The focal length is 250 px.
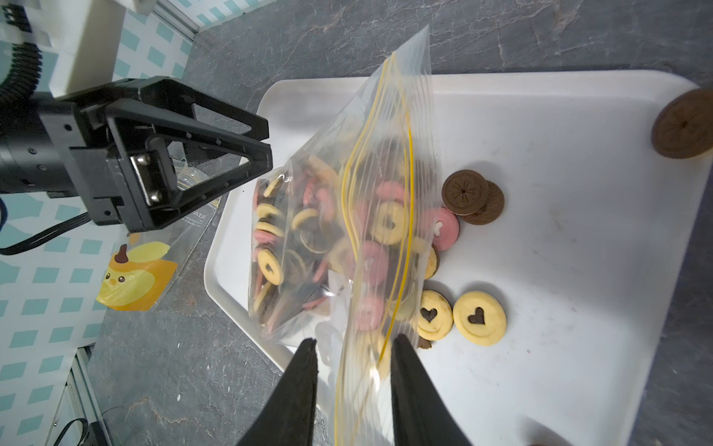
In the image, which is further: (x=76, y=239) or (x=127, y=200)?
(x=76, y=239)

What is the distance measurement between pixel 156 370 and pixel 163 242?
0.18m

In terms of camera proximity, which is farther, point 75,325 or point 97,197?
point 75,325

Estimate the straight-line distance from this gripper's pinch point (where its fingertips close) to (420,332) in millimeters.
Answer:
97

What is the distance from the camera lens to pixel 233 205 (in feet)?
1.12

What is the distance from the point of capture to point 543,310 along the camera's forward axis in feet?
0.49

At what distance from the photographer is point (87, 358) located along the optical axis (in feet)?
1.78

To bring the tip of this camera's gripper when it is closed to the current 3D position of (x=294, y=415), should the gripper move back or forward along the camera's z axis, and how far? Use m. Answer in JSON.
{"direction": "back", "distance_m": 0.031}

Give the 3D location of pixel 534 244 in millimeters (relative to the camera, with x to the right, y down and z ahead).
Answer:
(117, 17, 159)

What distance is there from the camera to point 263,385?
258 mm

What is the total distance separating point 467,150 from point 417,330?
0.13 meters

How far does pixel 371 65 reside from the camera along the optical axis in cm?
26.5

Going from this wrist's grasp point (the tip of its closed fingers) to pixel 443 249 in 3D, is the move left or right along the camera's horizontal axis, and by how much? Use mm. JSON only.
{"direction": "right", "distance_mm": 67}

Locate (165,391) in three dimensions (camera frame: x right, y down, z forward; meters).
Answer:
(-0.258, 0.229, 0.348)

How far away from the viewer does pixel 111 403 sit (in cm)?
42.5

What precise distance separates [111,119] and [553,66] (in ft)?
0.90

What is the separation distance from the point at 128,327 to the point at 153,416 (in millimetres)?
176

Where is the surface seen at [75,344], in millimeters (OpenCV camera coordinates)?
(-610, 268, 555)

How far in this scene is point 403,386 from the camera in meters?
0.07

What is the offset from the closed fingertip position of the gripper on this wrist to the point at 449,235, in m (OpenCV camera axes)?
(0.070, -0.037, 0.082)

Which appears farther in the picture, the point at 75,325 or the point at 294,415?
the point at 75,325

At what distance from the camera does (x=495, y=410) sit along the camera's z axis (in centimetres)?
15.2

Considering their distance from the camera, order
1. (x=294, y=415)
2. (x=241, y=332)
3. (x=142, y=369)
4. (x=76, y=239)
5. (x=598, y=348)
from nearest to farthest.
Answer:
(x=294, y=415)
(x=598, y=348)
(x=241, y=332)
(x=142, y=369)
(x=76, y=239)

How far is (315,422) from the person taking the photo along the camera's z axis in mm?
217

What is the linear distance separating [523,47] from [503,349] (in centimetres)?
20.2

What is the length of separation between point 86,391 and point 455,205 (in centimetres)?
73.9

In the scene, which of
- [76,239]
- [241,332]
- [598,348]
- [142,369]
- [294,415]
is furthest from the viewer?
[76,239]
